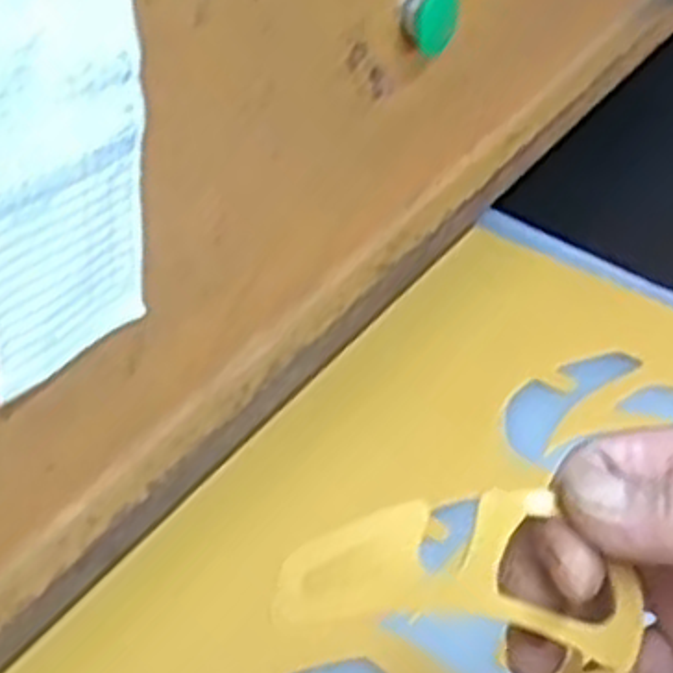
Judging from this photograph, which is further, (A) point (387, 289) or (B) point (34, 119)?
(A) point (387, 289)

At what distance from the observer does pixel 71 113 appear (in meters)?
0.508

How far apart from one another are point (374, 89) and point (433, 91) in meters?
0.059

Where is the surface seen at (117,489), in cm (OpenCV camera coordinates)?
(-11.1, 7.8, 62.8)

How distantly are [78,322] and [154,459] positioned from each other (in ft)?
0.371

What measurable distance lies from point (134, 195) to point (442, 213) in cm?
27.4

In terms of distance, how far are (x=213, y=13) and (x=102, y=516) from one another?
0.251 meters

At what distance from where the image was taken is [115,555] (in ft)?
2.018

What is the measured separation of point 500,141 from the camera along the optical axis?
813 millimetres

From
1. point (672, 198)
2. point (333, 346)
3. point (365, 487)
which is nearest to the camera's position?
point (333, 346)

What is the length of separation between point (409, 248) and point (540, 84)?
0.164 meters

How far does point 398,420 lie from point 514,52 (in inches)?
10.05

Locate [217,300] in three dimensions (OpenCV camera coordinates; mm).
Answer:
(-63, -19, 659)

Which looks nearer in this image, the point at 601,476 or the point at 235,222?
the point at 601,476

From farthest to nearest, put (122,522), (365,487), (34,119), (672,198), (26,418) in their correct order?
(672,198), (365,487), (122,522), (26,418), (34,119)

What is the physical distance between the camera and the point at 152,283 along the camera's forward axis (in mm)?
595

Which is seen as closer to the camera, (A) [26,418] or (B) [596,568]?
(B) [596,568]

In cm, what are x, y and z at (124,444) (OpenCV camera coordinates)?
(-10.8, 5.6, 63.1)

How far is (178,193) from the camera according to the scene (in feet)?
1.953

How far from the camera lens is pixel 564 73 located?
842 mm

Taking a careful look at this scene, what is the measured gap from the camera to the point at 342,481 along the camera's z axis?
78.7 centimetres

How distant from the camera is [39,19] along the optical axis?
0.479 meters

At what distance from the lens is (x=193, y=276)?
2.067 ft
